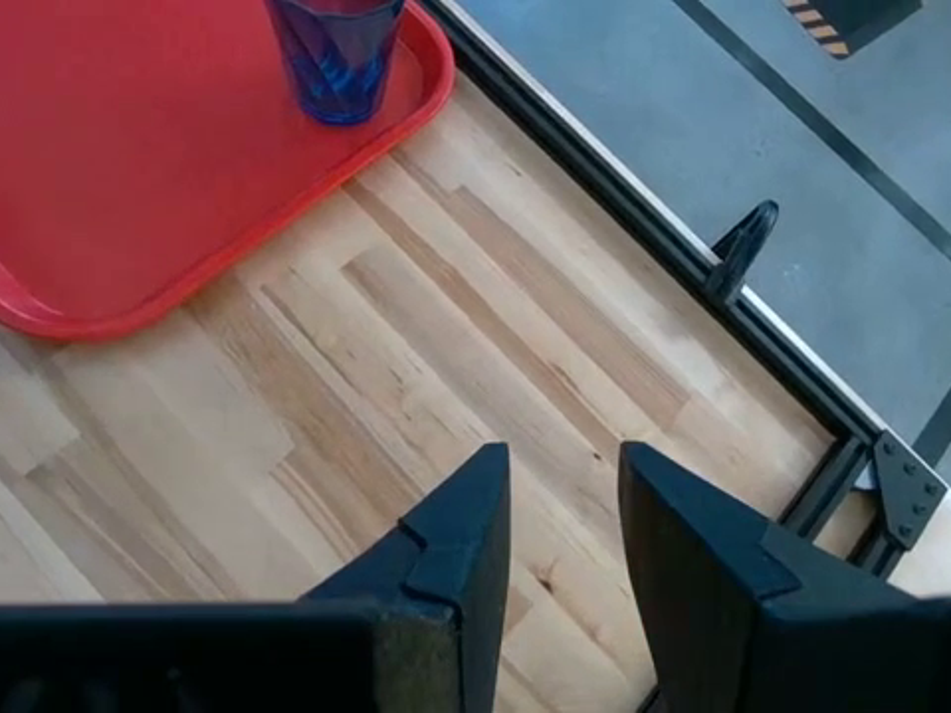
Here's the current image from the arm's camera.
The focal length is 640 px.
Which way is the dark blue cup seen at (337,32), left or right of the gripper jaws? Left
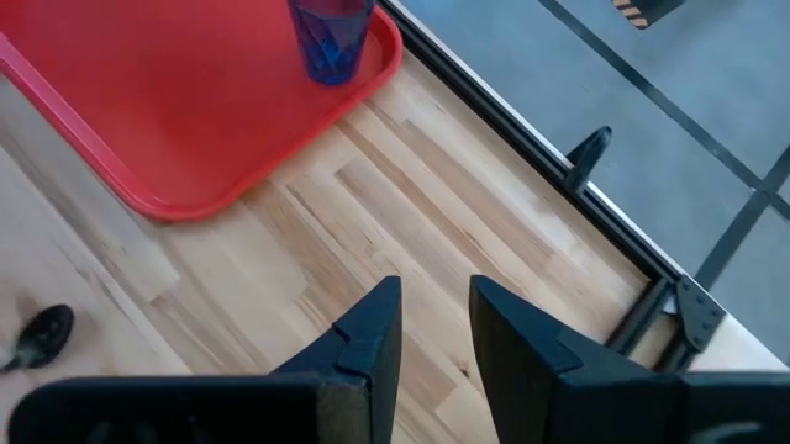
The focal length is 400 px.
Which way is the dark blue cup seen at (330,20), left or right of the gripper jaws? Left
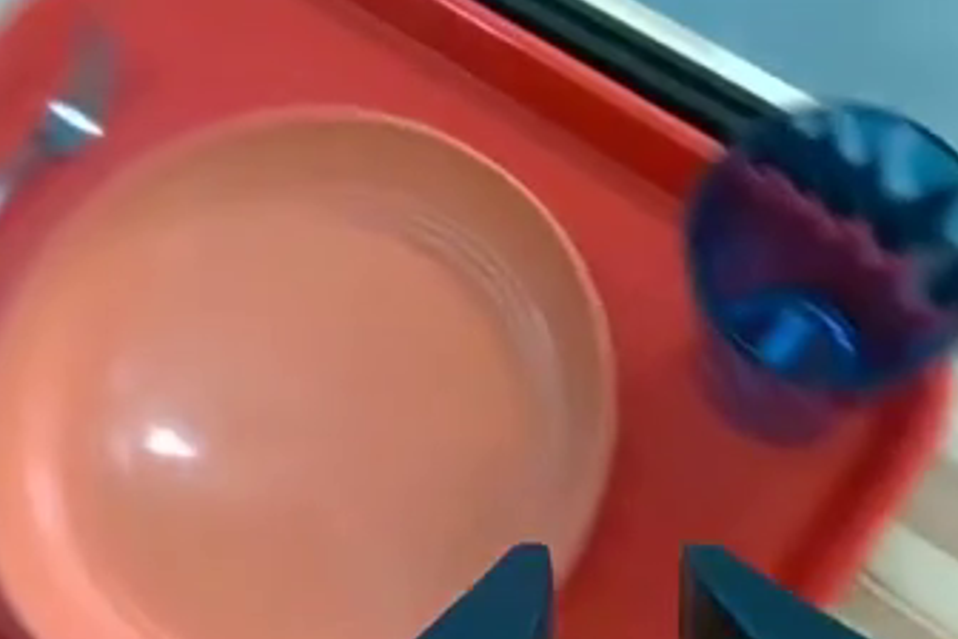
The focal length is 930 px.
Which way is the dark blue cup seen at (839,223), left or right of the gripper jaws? Right
